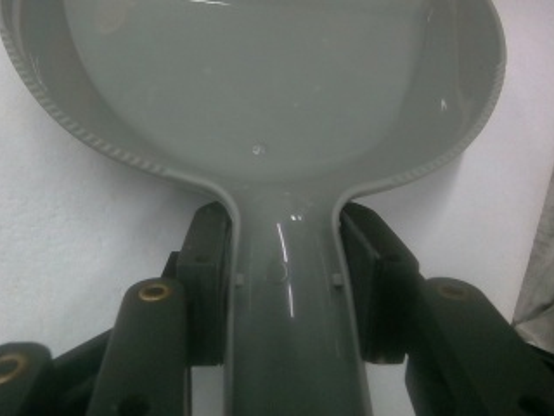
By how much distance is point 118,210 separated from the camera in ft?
0.402

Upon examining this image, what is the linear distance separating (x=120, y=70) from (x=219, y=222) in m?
0.093

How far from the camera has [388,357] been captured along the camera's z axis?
0.079 metres

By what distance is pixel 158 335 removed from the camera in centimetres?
5.8

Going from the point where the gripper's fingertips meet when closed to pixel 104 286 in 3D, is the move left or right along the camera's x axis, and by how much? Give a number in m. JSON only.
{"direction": "left", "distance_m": 0.054}

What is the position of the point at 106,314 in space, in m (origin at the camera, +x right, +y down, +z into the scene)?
(-0.052, 0.032, 0.109)

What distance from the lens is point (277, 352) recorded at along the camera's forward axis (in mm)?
77

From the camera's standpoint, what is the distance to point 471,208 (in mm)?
152

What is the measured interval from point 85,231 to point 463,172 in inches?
5.73

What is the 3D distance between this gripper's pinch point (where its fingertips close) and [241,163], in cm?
3.0

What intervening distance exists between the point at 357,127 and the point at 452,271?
0.064 metres

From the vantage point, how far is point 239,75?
0.155 meters

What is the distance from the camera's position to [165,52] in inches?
6.04

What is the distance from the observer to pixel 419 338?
69 mm

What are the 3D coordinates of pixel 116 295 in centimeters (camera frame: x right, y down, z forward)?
(-5.0, 2.7, 11.2)

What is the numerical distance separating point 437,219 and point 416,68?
0.071m

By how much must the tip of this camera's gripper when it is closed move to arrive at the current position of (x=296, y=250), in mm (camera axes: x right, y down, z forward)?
(4, 2, -26)

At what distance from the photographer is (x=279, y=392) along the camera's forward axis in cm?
7.3

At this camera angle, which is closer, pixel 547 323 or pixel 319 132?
pixel 319 132

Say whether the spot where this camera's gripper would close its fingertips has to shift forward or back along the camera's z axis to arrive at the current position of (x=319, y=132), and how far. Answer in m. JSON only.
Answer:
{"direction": "forward", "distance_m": 0.032}

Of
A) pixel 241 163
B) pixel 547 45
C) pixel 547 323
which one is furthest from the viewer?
pixel 547 323

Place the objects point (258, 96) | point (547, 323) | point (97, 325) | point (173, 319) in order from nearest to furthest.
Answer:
1. point (173, 319)
2. point (97, 325)
3. point (258, 96)
4. point (547, 323)

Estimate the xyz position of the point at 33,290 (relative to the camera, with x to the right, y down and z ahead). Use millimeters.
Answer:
(-74, 25, 108)

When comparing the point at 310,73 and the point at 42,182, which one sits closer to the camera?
the point at 42,182

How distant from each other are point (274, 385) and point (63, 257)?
0.080 metres

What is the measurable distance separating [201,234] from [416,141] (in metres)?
0.091
